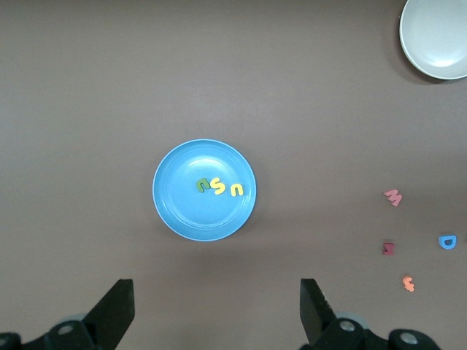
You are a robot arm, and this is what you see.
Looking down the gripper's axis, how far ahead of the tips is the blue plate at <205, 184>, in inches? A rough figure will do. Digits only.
16
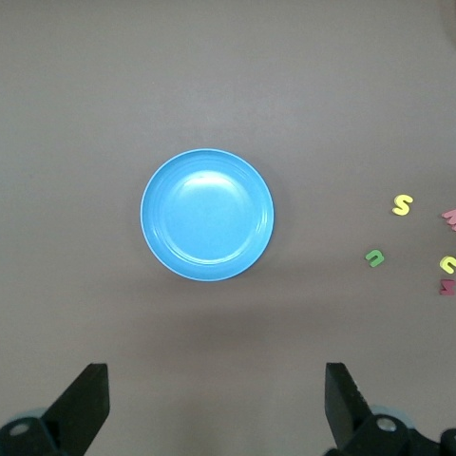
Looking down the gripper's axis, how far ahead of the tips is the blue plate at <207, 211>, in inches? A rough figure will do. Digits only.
16
